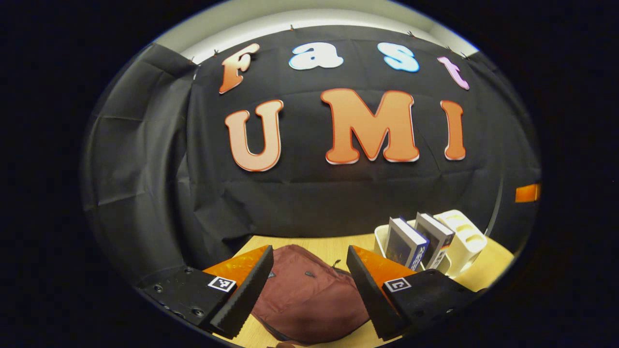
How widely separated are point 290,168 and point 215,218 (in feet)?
1.571

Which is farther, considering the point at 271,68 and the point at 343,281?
the point at 271,68

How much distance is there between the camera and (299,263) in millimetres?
410

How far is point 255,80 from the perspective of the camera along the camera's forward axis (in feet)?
1.694

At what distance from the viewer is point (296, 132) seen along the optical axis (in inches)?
21.81

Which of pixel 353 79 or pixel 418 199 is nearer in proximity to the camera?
pixel 353 79

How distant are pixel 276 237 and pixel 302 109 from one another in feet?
2.255

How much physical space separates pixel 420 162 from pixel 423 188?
0.417 ft

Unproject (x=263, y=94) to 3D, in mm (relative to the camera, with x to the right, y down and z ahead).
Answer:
(-187, -391, 529)

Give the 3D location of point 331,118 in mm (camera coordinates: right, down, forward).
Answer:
(84, -246, 519)

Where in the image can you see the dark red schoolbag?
[309,295]

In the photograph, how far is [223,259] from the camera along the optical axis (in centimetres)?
60.8

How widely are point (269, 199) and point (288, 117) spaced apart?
1.299 feet

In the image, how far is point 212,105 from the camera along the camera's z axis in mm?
576

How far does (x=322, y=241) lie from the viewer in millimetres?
676

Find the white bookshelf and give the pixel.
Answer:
(464, 239)

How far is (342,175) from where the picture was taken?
581 mm

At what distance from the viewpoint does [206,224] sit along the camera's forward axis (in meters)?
0.606

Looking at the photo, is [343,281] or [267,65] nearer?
[343,281]

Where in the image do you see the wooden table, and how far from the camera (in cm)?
(333,248), 60.8 cm
